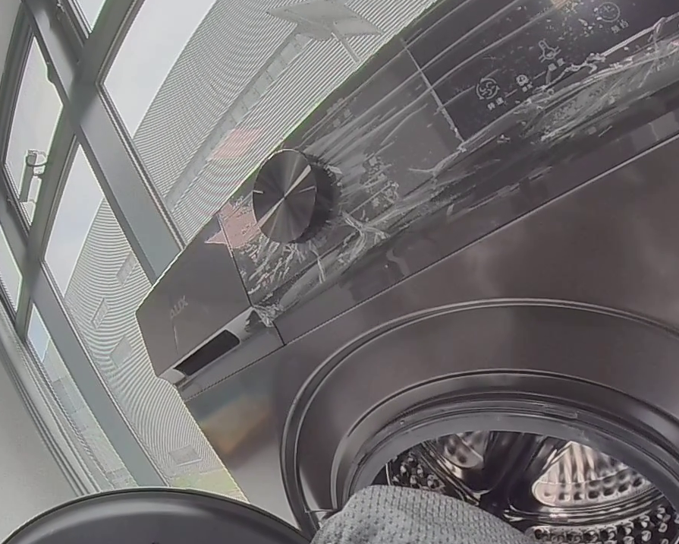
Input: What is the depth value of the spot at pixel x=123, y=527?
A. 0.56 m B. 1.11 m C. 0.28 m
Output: C
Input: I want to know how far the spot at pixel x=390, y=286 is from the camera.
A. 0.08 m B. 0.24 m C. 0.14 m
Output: B
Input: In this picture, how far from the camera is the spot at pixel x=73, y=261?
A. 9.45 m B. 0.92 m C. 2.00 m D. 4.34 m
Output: C
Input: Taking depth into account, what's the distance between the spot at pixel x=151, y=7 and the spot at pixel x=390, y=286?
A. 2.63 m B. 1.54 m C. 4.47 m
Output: B
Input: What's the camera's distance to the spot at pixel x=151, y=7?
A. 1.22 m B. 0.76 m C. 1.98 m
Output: A
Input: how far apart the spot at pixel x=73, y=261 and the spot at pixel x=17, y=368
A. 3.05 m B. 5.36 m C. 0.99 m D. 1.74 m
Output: D
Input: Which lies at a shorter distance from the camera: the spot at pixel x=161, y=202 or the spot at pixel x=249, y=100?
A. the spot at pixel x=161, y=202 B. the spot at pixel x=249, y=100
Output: B
